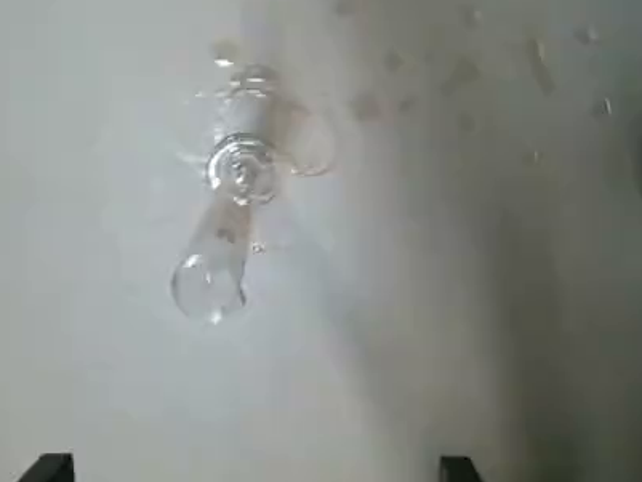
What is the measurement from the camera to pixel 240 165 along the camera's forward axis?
49.9 centimetres

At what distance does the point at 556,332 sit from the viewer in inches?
22.06

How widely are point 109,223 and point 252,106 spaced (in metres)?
0.15

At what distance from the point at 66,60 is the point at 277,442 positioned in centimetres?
38.3

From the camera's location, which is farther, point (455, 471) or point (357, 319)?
point (357, 319)

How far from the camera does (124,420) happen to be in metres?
0.57

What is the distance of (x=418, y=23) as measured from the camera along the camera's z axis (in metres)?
0.47

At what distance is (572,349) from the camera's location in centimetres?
56.6

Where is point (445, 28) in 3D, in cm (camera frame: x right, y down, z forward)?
(9.3, -15.9, 47.3)

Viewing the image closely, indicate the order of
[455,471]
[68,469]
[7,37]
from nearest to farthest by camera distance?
[455,471]
[68,469]
[7,37]

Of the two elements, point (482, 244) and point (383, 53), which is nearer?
point (383, 53)

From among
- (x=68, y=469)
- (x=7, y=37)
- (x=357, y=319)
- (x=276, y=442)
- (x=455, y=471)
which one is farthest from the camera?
(x=276, y=442)

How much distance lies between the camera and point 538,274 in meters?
0.54

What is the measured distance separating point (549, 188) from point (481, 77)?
0.11 meters

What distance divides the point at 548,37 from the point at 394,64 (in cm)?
11.7

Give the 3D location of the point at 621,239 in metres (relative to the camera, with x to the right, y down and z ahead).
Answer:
(0.254, -0.001, 0.534)

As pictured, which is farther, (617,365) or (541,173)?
(617,365)

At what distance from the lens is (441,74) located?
0.48m

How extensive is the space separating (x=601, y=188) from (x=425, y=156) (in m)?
0.15

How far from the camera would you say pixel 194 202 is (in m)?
0.51

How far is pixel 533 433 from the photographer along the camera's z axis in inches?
23.42

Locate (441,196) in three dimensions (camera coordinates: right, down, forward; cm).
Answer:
(9.8, -3.6, 51.5)

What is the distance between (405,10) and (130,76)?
0.21 m
